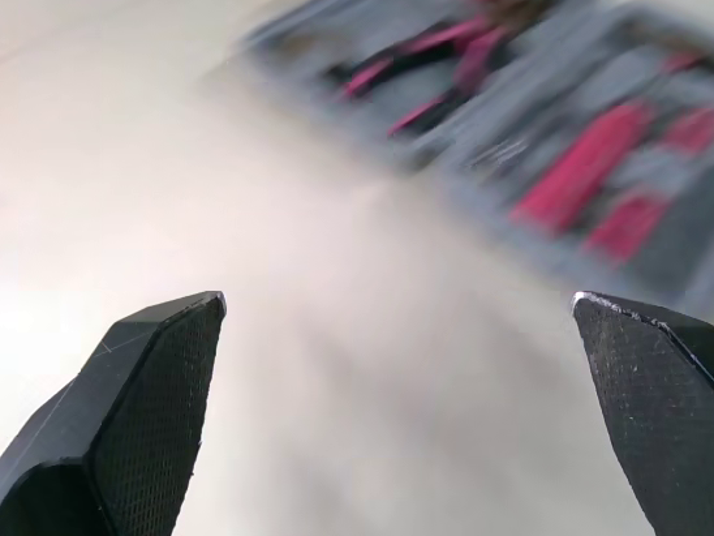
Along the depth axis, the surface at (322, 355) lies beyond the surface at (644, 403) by 10.2 centimeters.
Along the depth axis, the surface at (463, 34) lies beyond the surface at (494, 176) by 5.8 centimeters.
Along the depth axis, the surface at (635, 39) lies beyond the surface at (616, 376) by 20.3 centimeters.
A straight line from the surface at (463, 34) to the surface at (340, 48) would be 6.8 centimeters long.
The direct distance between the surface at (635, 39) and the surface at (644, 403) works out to 28.4 centimeters.
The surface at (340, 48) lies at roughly 27.8 centimeters from the camera.
